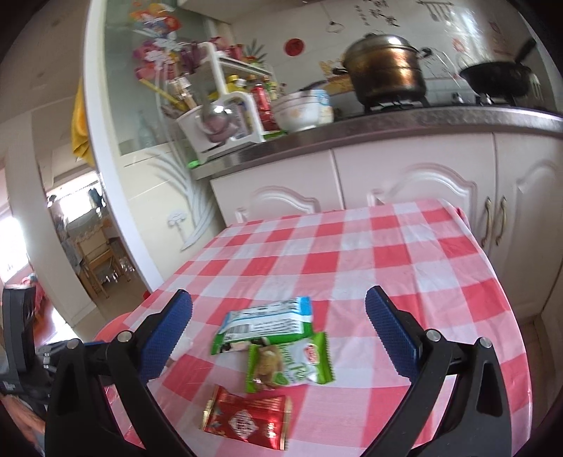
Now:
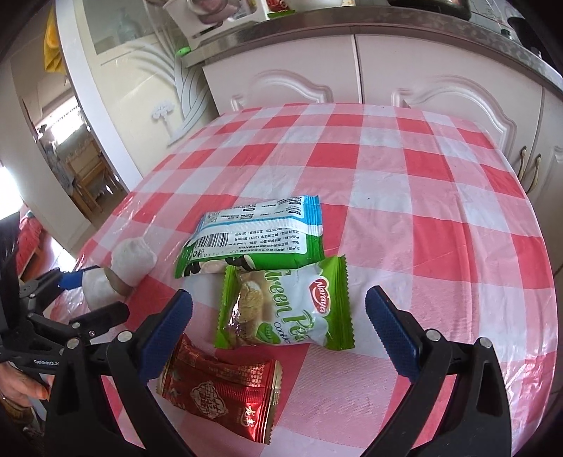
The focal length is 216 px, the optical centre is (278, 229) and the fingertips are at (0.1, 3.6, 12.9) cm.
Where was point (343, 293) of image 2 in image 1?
[325, 351]
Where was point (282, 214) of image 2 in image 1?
[285, 310]
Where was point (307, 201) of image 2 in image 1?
[302, 300]
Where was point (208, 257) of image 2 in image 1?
[237, 339]
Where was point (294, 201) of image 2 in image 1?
[293, 301]
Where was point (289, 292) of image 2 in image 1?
[293, 353]
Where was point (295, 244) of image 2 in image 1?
[295, 328]
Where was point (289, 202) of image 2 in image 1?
[289, 302]
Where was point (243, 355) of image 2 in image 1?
[265, 395]
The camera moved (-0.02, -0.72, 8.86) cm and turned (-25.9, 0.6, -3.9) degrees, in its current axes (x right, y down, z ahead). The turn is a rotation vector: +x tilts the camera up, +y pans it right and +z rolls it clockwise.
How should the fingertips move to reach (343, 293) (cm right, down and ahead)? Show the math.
In image 1: (325, 351)
Lens distortion: too large to triangulate
Depth ≈ 11.0 cm
Right of the camera ≈ 3.5 cm
Down from the camera ≈ 3.5 cm
Offset = (right, down, depth) - fingertips = (3.5, 3.5, 11.0) - (0.1, 3.6, 12.9) = (3.4, -0.1, -1.9) cm
Is that point where the fingertips would close? maybe
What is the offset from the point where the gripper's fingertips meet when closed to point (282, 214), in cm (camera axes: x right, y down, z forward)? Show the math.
In image 1: (285, 310)
Lens distortion: small
With the camera's turn undone = (285, 310) rotated by (25.9, -0.6, 3.9) degrees = (280, 209)
Disparity in y = 209 - 214 = -5 px, too small to triangulate
Depth ≈ 16.5 cm
Right of the camera = (x - centre x) · depth / focal length = (282 - 278) · 16.5 / 216 = 0.3 cm
Down from the camera = (y - centre y) · depth / focal length = (214 - 229) · 16.5 / 216 = -1.1 cm
Offset = (right, down, depth) - fingertips = (0.3, -1.1, 16.5) - (0.1, 3.6, 12.9) = (0.2, -4.7, 3.6) cm
Is that point where the fingertips would close? no
